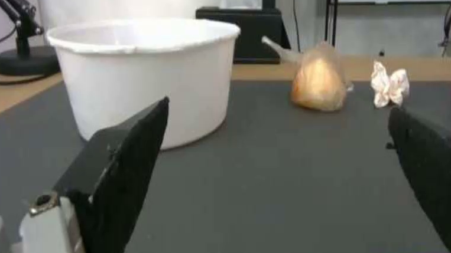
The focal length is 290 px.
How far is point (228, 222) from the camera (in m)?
0.22
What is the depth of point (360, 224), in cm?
22.5
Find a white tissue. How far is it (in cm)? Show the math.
Location: (391, 89)
Edges: (370, 84), (409, 84)
Span in the image = 409 − 370 = 39 px
True span ≈ 5.8 cm
Depth = focal length × true span / span in the image = 290 × 5.8 / 39 = 43.1 cm
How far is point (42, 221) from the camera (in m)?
0.07
